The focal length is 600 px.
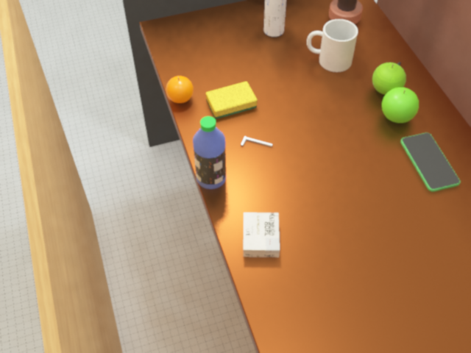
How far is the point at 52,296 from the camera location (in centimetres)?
80.8

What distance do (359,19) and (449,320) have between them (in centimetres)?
85.9

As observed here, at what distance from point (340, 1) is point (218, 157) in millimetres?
644

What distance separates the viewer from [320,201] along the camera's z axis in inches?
49.94

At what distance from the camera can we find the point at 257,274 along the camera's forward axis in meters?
1.165

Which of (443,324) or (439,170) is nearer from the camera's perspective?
(443,324)

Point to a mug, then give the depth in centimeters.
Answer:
[333, 49], 145.7 centimeters

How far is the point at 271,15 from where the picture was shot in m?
1.533

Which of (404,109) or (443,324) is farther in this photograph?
(404,109)

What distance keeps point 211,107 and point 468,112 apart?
668 millimetres

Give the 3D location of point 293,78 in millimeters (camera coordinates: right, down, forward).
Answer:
(143, -244, 1496)

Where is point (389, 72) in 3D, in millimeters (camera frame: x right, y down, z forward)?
(360, -243, 1407)

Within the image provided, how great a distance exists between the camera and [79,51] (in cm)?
276.1

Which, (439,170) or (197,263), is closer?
(439,170)

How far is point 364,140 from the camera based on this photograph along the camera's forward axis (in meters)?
1.372

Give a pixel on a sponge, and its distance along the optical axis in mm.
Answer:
[231,100], 1413 mm

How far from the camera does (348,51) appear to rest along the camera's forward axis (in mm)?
1463

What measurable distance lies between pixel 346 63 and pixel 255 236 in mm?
556

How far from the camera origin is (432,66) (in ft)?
5.439
